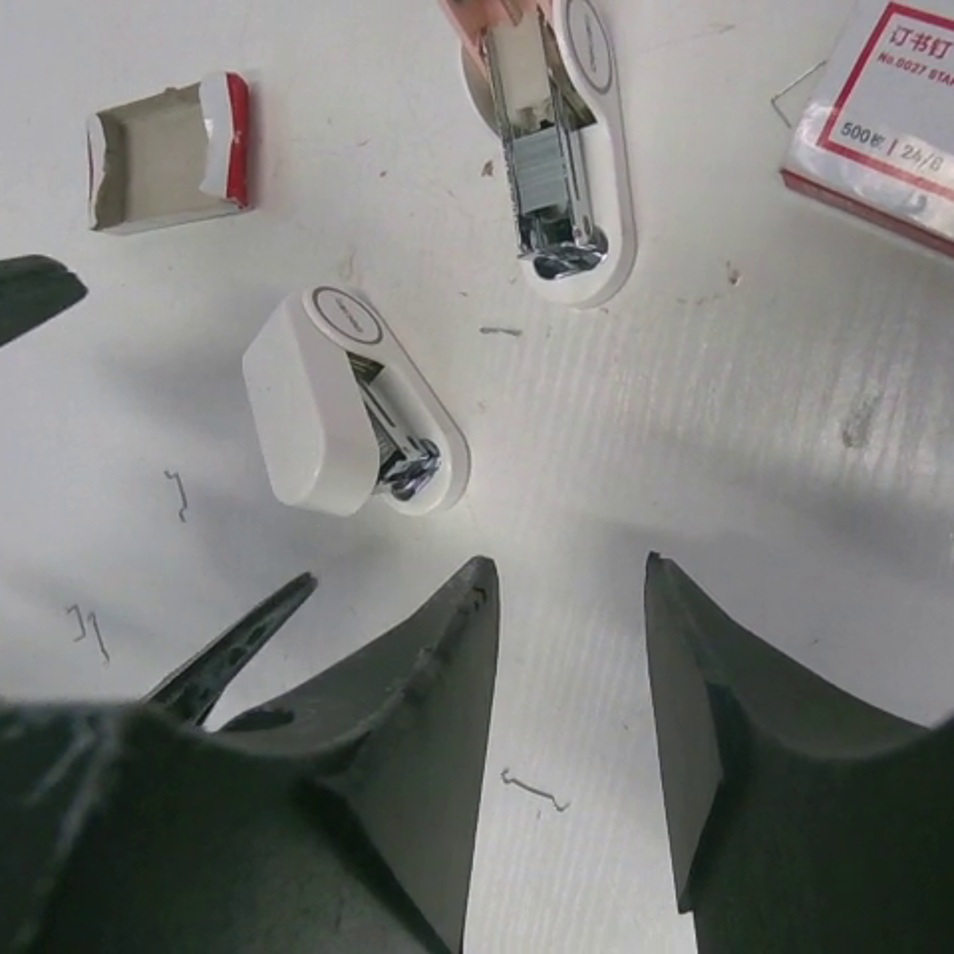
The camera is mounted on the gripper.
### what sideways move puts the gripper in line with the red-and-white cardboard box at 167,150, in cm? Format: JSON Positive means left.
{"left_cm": 13.3}

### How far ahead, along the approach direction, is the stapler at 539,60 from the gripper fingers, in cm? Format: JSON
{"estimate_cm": 9.5}

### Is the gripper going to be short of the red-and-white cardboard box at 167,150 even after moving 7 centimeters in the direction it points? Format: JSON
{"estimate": true}

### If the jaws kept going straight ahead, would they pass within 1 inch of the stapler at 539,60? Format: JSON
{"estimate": false}

